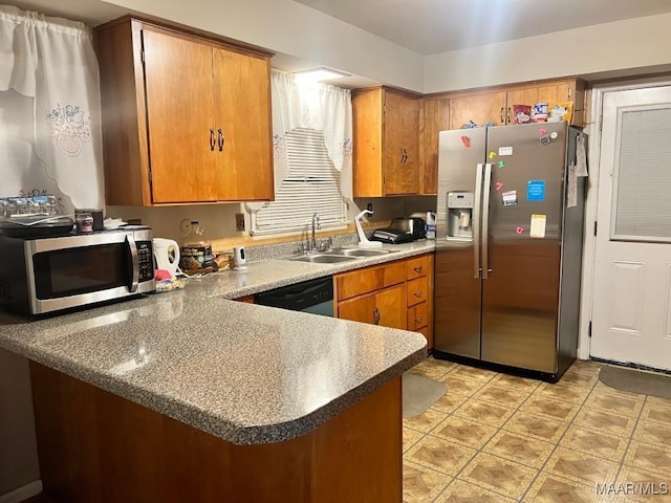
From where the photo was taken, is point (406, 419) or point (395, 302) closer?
point (406, 419)

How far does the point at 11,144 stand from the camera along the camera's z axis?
6.87 feet

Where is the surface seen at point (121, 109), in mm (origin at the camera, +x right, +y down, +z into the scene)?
(-989, -655, 2285)

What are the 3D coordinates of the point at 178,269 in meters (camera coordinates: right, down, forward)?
(-0.84, 0.10, 2.66)

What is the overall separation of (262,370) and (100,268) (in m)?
1.07

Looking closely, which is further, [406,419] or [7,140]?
[406,419]

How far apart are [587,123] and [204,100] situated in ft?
9.46

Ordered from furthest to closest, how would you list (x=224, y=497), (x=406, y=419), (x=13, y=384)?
(x=406, y=419) → (x=13, y=384) → (x=224, y=497)

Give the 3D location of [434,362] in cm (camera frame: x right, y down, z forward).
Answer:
(78, 87, 391)

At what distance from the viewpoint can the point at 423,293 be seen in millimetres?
3850

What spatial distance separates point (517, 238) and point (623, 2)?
1557 mm

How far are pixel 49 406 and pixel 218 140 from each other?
1442 mm

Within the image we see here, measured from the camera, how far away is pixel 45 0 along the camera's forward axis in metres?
2.00

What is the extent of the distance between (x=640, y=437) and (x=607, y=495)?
661 millimetres

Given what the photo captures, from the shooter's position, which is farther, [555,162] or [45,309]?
[555,162]

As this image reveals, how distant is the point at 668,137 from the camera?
347cm

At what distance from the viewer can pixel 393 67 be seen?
378 cm

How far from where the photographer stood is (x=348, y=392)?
3.72 feet

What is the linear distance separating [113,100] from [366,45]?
1.87 m

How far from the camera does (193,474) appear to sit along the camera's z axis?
4.74 ft

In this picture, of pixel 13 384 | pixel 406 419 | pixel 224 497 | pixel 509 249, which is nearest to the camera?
pixel 224 497

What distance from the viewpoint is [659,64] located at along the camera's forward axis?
3.24 meters

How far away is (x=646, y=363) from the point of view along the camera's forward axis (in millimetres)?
3695
